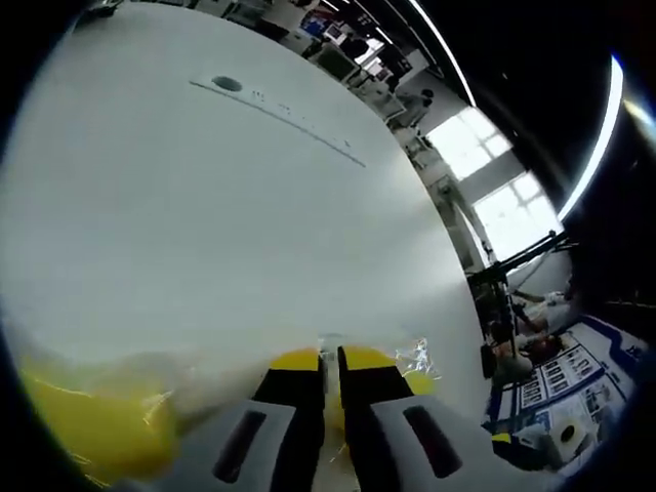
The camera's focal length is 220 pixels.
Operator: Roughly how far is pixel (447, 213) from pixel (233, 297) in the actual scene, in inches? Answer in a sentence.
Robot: distance from pixel (447, 213) to pixel (233, 297) is roughly 190.8 in
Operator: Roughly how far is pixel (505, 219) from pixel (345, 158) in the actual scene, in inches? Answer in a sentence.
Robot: distance from pixel (505, 219) to pixel (345, 158) is roughly 186.7 in
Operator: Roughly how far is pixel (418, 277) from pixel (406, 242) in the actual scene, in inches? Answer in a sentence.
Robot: distance from pixel (418, 277) to pixel (406, 242) is roughly 2.3 in
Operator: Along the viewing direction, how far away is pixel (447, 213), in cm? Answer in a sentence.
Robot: The estimated depth of pixel (447, 213) from the camera is 416.9 cm.
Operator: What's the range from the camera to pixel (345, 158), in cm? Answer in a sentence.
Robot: In this image, the depth of pixel (345, 158) is roughly 31.0 cm.
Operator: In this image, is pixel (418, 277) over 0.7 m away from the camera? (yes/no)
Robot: No.
